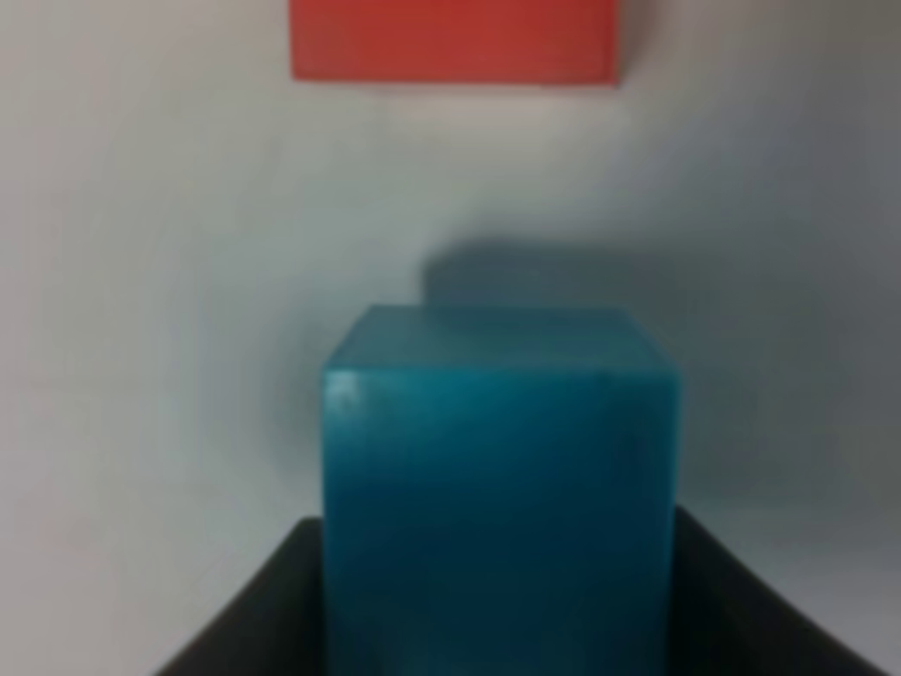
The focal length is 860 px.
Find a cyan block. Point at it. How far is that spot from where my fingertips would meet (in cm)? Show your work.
Where the fingertips would meet: pixel (471, 552), depth ~ 12.0 cm
Cyan block: pixel (499, 464), depth ~ 10.3 cm
Ahead = object depth - fingertip depth = 10.3 - 12.0 = -1.7 cm
Right of the fingertips ~ 0.3 cm
Down from the fingertips ~ -1.5 cm
Straight-line distance = sqrt(ahead**2 + right**2 + down**2) = sqrt((-1.7)**2 + 0.3**2 + (-1.5)**2) = 2.3 cm
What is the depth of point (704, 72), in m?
0.134
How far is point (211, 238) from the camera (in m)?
0.146
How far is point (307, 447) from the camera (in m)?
0.152
